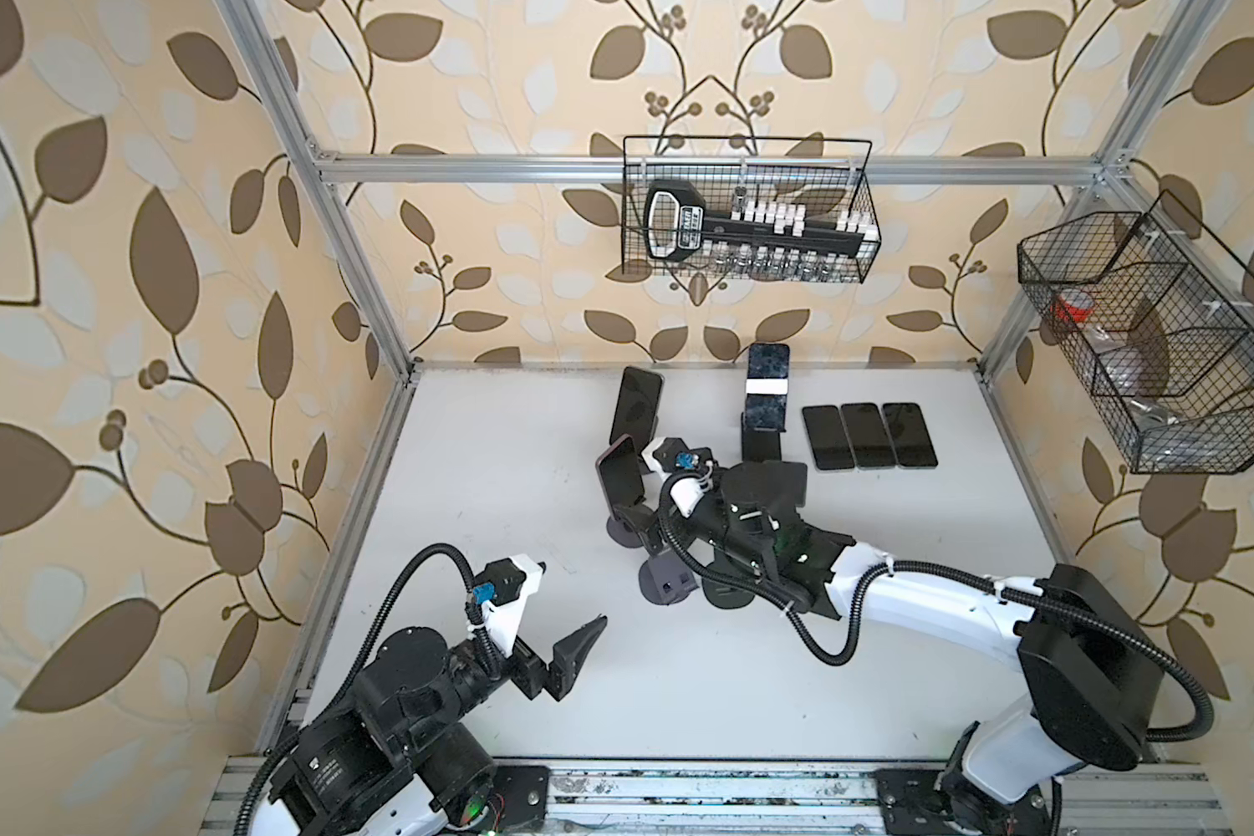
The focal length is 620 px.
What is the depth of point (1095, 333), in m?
0.838
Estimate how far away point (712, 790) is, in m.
0.762
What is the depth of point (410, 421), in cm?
116.7
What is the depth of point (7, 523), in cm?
53.5
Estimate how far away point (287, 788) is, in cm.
49.3
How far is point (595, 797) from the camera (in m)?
0.765
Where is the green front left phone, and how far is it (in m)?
(871, 443), 1.106 m
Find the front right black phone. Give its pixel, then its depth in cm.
(829, 439), 110.8 cm
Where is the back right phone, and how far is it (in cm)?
(769, 364), 103.0 cm
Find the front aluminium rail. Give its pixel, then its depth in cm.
(609, 825), 73.8 cm
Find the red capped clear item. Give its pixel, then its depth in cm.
(1073, 305), 89.4 cm
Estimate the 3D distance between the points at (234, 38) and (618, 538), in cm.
85.4
